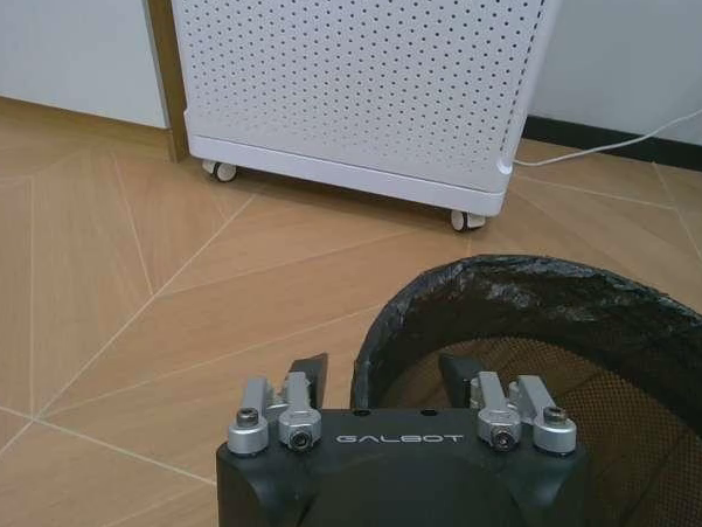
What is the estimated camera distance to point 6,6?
81.3 centimetres

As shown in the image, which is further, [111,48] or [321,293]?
[111,48]

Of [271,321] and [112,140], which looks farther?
[112,140]

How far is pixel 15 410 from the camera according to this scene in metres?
0.480

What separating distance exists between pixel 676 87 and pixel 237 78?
3.110 ft

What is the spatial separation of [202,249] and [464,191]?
1.375 ft

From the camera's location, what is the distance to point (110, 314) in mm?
598

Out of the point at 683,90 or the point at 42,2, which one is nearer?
the point at 42,2

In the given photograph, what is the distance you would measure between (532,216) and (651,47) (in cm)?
50.0

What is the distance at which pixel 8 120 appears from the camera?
994 mm

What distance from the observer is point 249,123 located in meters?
0.760

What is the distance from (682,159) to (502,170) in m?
0.684

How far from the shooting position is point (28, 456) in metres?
0.446

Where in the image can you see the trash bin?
(534, 327)

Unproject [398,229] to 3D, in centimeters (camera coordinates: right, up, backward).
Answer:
(8.2, 5.9, -79.7)

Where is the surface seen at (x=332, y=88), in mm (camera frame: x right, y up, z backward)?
(-28, 262, -686)

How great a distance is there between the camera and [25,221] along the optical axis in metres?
0.731

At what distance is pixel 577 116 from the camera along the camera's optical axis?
1.096m
